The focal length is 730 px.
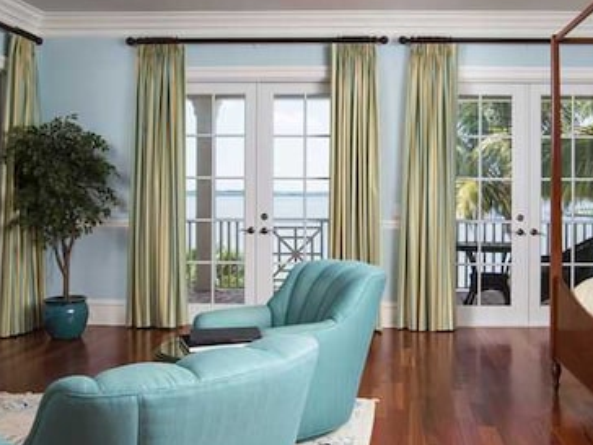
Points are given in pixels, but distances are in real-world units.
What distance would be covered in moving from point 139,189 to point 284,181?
3.90ft

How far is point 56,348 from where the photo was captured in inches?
220

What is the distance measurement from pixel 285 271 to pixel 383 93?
5.66 feet

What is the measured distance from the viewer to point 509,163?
6.03m

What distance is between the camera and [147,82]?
6.24 metres

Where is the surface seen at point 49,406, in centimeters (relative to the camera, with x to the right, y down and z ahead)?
(-48, 36, 152)

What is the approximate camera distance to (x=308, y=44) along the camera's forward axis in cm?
613

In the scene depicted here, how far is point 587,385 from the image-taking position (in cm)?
350

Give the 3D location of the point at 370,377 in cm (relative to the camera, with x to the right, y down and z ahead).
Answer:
(46, 95, 454)

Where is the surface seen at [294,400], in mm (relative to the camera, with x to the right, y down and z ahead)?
(-3, 425, 1789)

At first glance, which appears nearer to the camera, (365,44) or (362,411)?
(362,411)

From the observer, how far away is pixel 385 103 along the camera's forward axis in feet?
19.9

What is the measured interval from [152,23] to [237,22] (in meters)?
0.72

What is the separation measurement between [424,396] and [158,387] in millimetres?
2865

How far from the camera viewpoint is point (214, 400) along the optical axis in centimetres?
155

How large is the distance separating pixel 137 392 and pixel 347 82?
4.78 m

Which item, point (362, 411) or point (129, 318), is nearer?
point (362, 411)

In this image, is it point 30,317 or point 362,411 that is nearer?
point 362,411

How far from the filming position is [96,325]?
6447 millimetres

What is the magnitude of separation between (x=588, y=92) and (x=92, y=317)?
15.1 feet

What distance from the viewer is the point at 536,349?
521 centimetres
